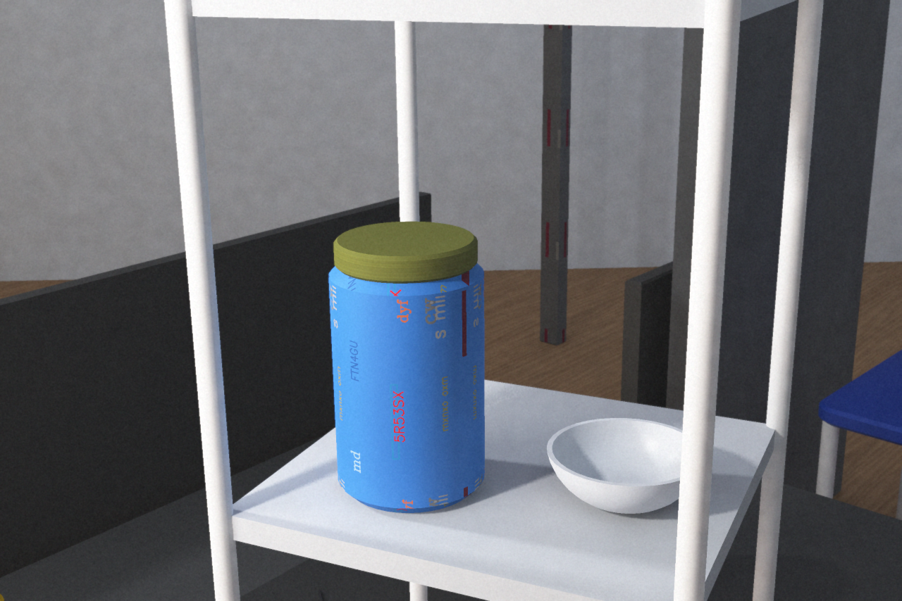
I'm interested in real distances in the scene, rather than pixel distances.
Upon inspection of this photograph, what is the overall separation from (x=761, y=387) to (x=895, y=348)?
1.520m

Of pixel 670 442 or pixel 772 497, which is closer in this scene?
pixel 670 442

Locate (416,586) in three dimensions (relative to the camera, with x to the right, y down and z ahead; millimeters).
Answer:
(-27, 225, 914)

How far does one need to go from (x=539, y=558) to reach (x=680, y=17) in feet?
0.938

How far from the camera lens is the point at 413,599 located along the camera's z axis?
3.015 feet

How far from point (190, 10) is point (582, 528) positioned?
1.110 ft

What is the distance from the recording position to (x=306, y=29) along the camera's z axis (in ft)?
13.305

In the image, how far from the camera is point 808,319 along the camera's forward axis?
7.510 feet

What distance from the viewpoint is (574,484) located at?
2.076 feet

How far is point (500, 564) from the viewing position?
0.598 metres

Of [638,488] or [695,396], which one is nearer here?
[695,396]

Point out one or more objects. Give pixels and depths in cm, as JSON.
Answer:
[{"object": "bowl", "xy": [619, 462], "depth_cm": 69.2}]

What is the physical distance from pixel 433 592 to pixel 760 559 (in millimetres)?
427

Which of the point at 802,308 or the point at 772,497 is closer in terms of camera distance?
the point at 772,497

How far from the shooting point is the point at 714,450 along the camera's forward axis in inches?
28.50

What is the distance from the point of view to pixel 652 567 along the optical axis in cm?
59.3

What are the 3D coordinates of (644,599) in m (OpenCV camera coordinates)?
(0.094, 0.146, 0.565)

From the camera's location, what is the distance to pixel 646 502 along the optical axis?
2.048 feet
